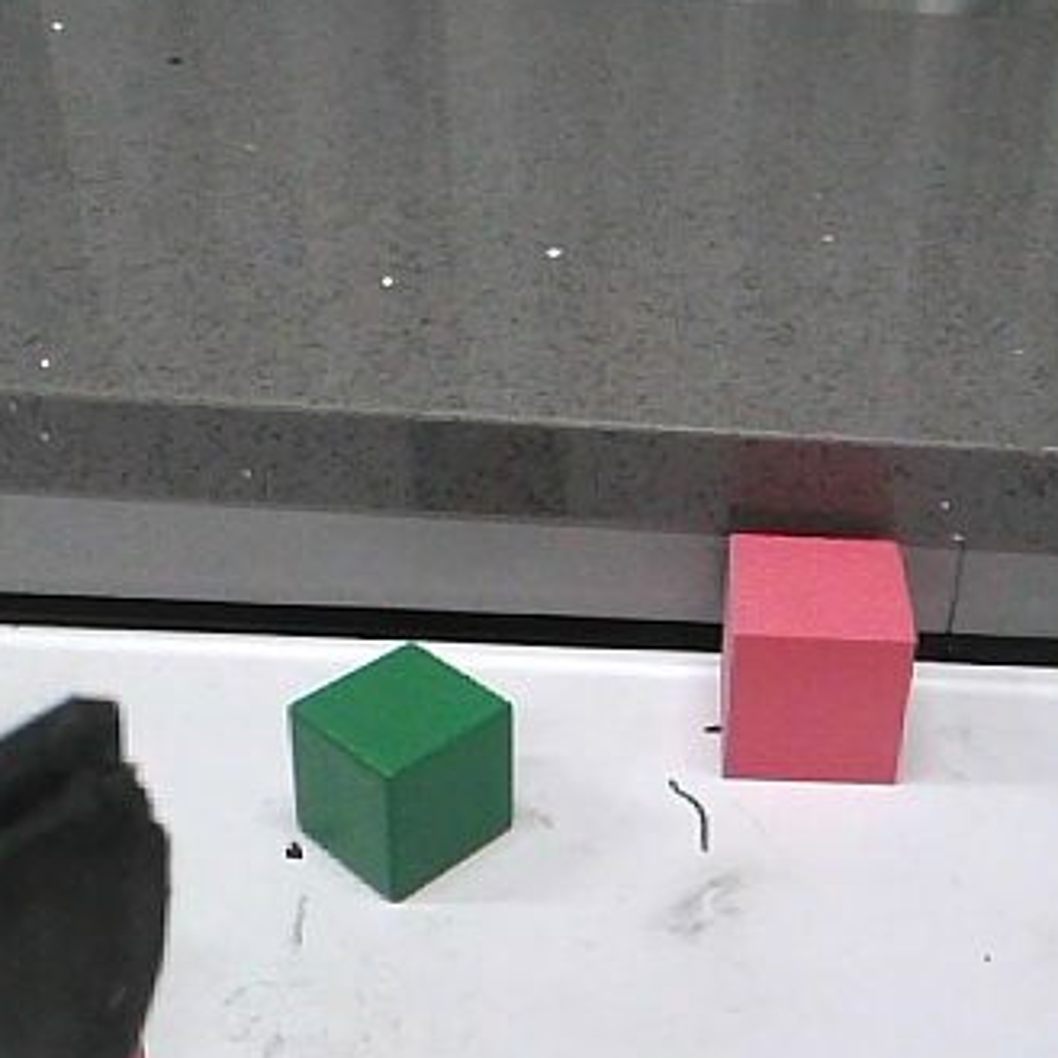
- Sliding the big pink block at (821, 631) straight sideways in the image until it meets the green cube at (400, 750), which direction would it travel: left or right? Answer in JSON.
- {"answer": "left"}
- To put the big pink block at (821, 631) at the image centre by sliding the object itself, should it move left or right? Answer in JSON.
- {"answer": "left"}
